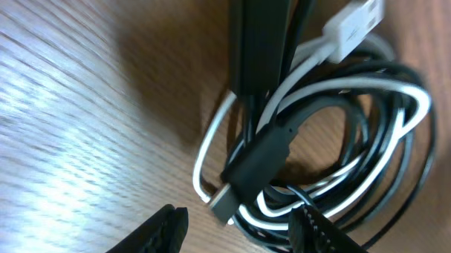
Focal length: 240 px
<question>How far from the tips of my gripper is the white plug at pixel x=357, y=21?</question>
<answer>Around 3 in, I'd say.</answer>
<question>The gripper tips — how far from the black plug at pixel x=255, y=163?</question>
<answer>That's about 1 in.</answer>
